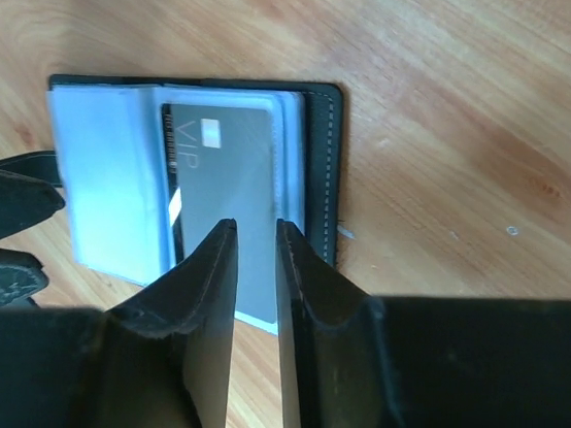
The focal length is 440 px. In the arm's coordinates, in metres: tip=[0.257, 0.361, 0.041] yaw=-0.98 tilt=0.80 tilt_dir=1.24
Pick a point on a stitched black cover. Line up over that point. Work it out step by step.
Stitched black cover: at (325, 97)
Where the gripper would land: (265, 215)
Gap right in the picture ~ 0.020 m
Gap up in the picture ~ 0.042 m
Picture right, in the arm's axes = (cos(yaw), sin(yaw)) = (cos(-0.98), sin(-0.98)) = (0.557, -0.830)
Picture up, in the arm's axes = (-sin(yaw), cos(yaw)) = (0.830, 0.557)
Move = gap right * picture right + gap up * picture up = 0.020 * (0.557, -0.830) + 0.042 * (0.830, 0.557) = (0.046, 0.007) m
Goal = tip + move = (0.257, 0.361) + (0.046, 0.007) = (0.303, 0.368) m
Distance to move = sqrt(0.046**2 + 0.007**2) = 0.047 m
Lined up before the move (within 0.02 m)? 0.047 >= 0.02, so no
